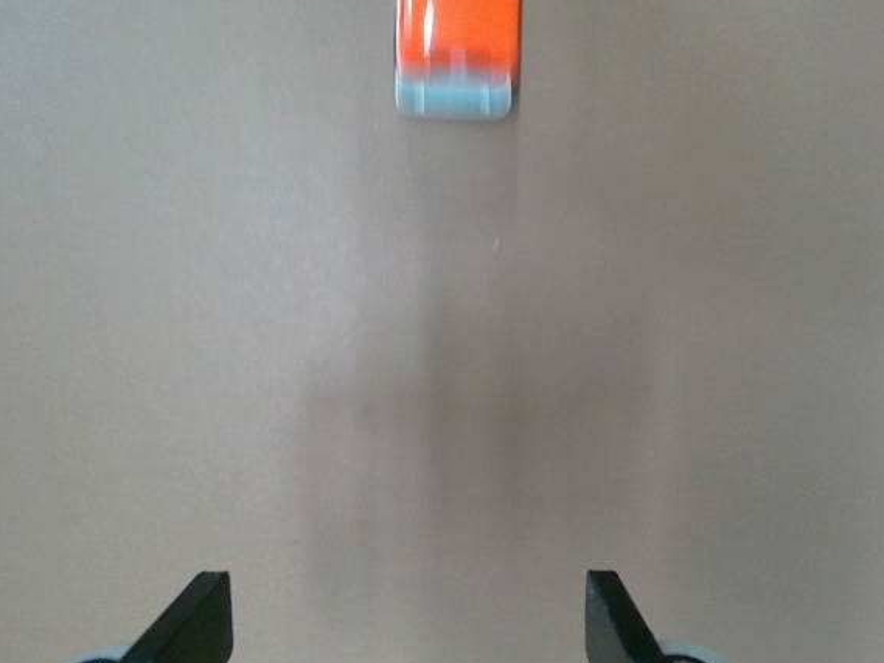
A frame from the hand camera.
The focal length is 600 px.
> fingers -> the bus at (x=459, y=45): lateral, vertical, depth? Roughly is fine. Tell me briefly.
About 1 cm to the right, 18 cm up and 10 cm forward.
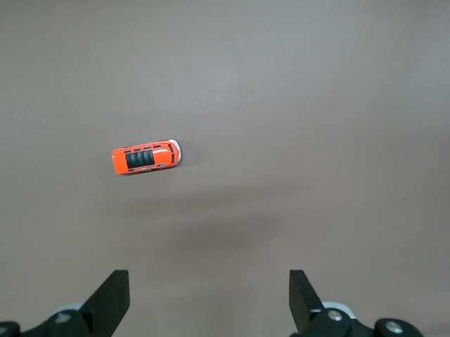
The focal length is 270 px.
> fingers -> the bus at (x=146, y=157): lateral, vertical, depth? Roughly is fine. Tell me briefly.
About 14 cm to the left, 6 cm up and 34 cm forward.
